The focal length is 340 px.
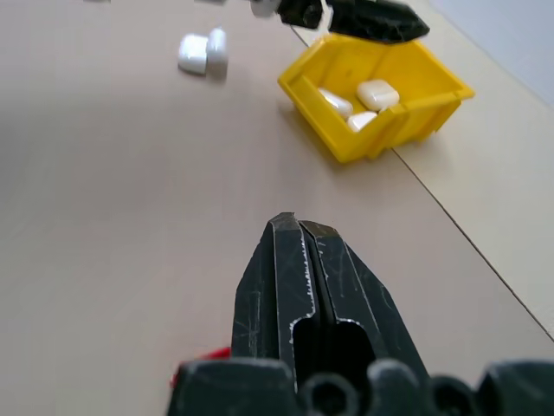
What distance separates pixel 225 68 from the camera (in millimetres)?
406

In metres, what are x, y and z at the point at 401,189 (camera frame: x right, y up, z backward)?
(0.139, 0.020, -0.369)

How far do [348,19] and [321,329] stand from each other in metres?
0.27

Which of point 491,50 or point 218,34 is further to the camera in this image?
point 491,50

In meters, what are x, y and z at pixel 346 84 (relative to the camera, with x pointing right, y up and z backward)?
(0.092, 0.153, -0.424)

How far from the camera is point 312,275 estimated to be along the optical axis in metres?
0.07

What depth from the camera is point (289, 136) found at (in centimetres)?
36.6

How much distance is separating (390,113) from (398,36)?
2.60 inches

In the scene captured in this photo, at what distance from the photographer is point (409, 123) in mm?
353

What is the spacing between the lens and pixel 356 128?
1.221ft

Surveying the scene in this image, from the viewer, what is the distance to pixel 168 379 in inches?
8.23

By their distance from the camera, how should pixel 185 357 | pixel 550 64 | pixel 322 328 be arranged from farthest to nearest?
pixel 550 64
pixel 185 357
pixel 322 328

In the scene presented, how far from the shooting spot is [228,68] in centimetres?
41.1

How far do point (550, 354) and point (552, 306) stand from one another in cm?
5.5

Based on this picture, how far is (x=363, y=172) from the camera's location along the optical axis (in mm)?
366

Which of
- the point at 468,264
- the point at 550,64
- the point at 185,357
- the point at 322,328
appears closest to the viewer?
the point at 322,328

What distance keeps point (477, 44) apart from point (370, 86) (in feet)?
1.18

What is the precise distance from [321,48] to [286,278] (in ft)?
1.11

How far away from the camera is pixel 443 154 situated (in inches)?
16.80

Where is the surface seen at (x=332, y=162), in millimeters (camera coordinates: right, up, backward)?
(64, 48, -361)

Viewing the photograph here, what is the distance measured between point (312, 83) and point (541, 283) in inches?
12.53

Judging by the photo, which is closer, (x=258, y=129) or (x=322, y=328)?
(x=322, y=328)

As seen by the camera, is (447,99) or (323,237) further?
(447,99)
